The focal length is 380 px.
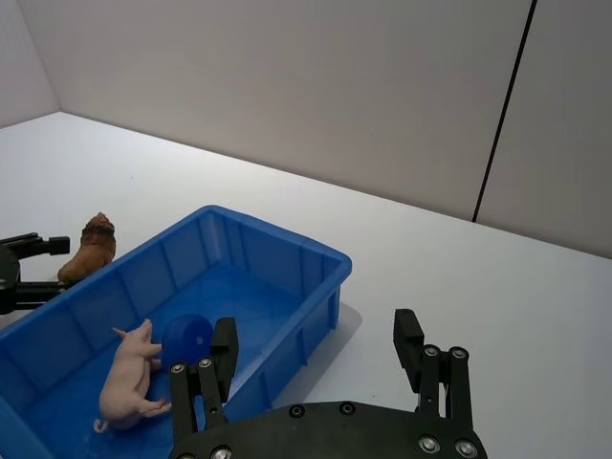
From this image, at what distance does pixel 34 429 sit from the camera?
280 mm

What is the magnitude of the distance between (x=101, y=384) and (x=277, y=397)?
5.75 inches

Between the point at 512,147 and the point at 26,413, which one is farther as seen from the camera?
the point at 512,147

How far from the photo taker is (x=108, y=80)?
0.76 metres

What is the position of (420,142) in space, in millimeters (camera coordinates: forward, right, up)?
(484, 149, 112)

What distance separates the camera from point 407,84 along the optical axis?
45.6cm

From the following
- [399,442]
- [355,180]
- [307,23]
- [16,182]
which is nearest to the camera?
[399,442]

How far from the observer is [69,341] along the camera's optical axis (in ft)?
1.00

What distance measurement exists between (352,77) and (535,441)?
1.400 feet

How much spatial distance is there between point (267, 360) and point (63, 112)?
928mm

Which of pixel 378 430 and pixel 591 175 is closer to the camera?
pixel 378 430

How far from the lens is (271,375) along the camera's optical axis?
0.27 m

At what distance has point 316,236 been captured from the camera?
0.47 meters

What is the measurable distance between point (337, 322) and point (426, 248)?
162 millimetres

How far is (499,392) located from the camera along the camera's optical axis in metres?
0.30

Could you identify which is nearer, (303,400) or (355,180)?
(303,400)

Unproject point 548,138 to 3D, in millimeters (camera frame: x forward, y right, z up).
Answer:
(403, 264, 99)

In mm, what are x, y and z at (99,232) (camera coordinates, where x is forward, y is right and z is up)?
(386, -211, -3)

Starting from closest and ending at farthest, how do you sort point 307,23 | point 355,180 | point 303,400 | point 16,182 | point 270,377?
point 270,377, point 303,400, point 307,23, point 355,180, point 16,182

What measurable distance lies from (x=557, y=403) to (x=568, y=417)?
11 mm

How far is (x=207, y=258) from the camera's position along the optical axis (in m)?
0.41

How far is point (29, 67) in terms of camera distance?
81.6 centimetres

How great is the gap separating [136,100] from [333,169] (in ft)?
1.46
